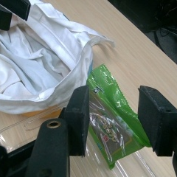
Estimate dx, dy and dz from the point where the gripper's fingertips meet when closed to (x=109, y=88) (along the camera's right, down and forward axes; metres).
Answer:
(0.009, -0.007, 0.088)

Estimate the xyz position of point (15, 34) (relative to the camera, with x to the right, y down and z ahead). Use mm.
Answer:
(-177, -132, 402)

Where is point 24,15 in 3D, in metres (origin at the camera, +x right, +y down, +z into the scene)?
(-0.078, -0.090, 0.203)

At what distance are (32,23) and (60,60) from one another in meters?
0.106

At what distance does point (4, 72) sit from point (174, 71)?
1.460 feet

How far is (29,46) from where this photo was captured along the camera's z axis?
39.3cm

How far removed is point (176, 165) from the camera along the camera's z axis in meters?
0.065

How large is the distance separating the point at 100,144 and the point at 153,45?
0.385 meters

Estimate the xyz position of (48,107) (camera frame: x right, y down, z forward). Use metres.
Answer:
(-0.060, 0.028, 0.246)

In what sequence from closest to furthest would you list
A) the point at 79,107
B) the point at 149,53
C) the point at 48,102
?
the point at 79,107, the point at 48,102, the point at 149,53

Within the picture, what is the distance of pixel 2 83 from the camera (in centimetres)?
33.2

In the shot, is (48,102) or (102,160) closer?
(48,102)

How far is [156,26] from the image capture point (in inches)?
64.10

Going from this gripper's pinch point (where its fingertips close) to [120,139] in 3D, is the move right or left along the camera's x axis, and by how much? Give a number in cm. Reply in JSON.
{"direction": "right", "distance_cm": 2.5}

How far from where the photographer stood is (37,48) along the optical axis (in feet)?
1.308

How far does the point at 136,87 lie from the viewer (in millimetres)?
396

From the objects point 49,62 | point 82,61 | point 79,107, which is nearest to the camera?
point 79,107

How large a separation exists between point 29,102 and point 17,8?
0.121 metres

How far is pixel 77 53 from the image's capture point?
312 millimetres

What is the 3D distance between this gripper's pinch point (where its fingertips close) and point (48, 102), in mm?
145

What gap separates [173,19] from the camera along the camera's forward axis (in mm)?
1739

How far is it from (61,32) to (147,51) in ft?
0.914

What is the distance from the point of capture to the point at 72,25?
13.67 inches

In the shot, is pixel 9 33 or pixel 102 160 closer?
pixel 102 160

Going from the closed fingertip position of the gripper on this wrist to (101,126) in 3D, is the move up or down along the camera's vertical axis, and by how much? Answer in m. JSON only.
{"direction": "down", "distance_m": 0.053}

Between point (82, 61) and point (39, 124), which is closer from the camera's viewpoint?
point (82, 61)

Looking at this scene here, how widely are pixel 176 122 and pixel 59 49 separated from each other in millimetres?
315
